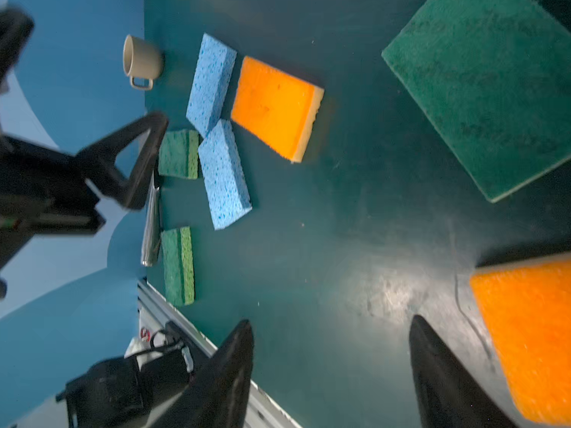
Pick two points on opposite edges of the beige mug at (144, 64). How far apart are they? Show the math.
Real span: about 7.9 cm
Edges: (123, 59), (162, 69)
Apparent span = sqrt((162 - 123)^2 + (69 - 59)^2) = 40 px
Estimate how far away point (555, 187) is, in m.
0.14
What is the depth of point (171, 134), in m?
0.43
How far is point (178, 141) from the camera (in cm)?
41.4
